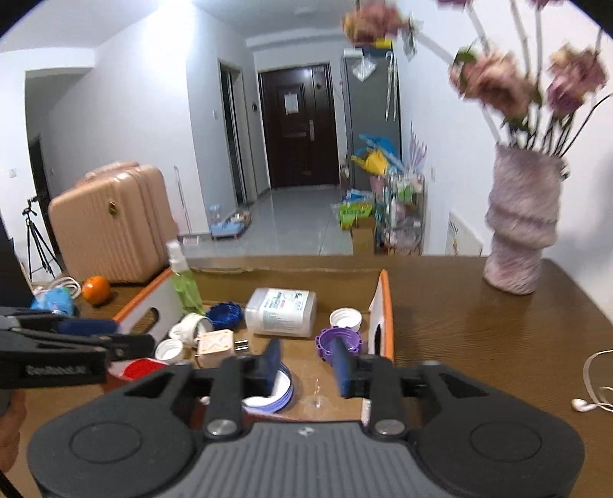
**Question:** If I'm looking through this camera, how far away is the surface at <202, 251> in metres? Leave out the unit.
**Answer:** 2.66

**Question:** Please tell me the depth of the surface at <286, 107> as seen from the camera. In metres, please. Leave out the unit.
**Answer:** 3.98

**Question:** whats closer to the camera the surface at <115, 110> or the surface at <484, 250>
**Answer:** surface at <484, 250>

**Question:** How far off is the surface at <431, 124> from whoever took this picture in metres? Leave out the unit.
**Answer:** 1.44

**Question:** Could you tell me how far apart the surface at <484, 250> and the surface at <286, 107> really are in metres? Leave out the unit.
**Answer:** 4.15

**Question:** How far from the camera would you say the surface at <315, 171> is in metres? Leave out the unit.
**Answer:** 4.47

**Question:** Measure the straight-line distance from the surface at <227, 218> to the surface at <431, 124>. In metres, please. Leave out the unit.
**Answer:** 2.48

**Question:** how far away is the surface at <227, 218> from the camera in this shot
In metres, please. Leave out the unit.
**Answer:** 3.24

